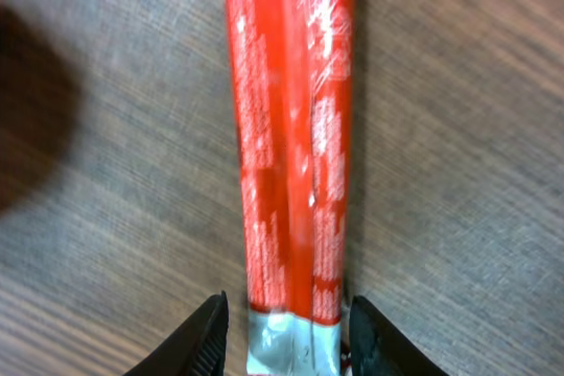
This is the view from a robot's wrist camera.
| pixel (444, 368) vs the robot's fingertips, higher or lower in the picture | lower |
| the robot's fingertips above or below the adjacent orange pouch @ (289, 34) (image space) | below |
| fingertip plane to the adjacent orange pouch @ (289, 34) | 0.7 centimetres |
